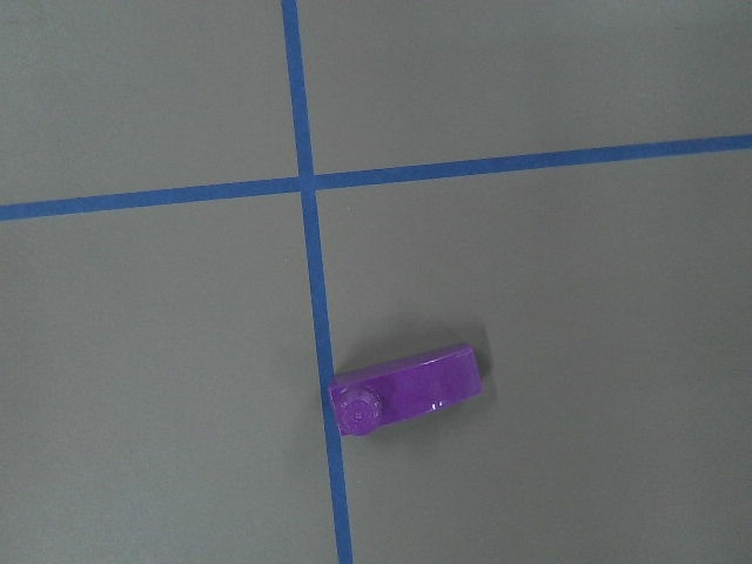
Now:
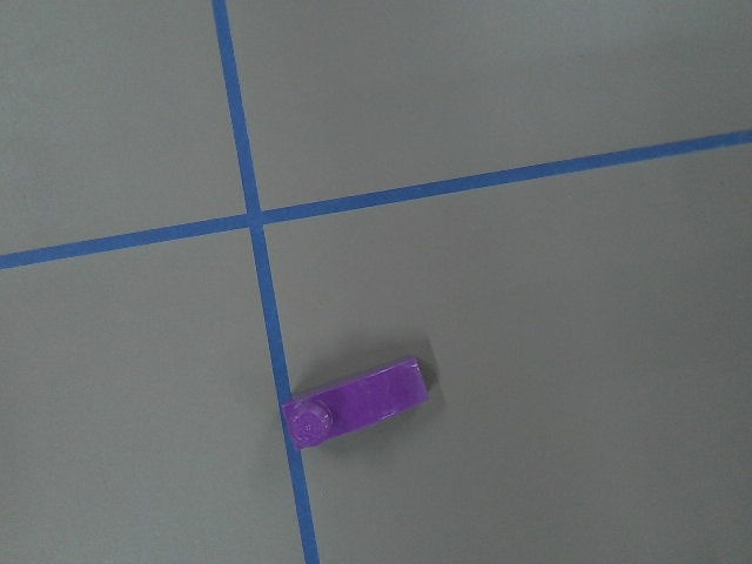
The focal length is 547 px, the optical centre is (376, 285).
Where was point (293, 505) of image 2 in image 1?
[327, 492]
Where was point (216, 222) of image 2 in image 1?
[265, 184]
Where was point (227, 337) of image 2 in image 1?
[269, 309]
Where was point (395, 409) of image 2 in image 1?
[448, 400]
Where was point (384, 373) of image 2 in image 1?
[439, 360]
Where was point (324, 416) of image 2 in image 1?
[374, 404]
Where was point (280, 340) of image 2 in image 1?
[325, 316]
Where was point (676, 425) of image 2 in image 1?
[739, 438]
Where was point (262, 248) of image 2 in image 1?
[313, 216]
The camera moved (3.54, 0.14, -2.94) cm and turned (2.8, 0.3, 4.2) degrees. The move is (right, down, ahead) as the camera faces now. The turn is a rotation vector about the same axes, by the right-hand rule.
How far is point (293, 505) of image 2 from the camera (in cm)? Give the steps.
In image 1: (327, 492)
Lens distortion: small
With the camera's turn undone = (327, 492) rotated by (-2.8, -0.3, -4.2) degrees = (340, 526)
Shift in x = 340 - 293 = 47 px
Pixels from centre = 340 - 376 = -36 px
Depth = (focal length * move right - pixels from centre * move ahead) / shift = (547 * 3.54 - (-36) * (-2.94)) / 47 = (1936.38 - 105.84) / 47 = 1830.54 / 47 = 38.9 cm
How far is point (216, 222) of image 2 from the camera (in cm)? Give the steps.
In image 1: (265, 184)
Lens distortion: small
With the camera's turn undone = (265, 184) rotated by (-2.8, -0.3, -4.2) degrees = (257, 220)
Shift in x = 257 - 216 = 41 px
Pixels from centre = 257 - 376 = -119 px
Depth = (focal length * move right - pixels from centre * move ahead) / shift = (547 * 3.54 - (-119) * (-2.94)) / 41 = (1936.38 - 349.86) / 41 = 1586.52 / 41 = 38.7 cm
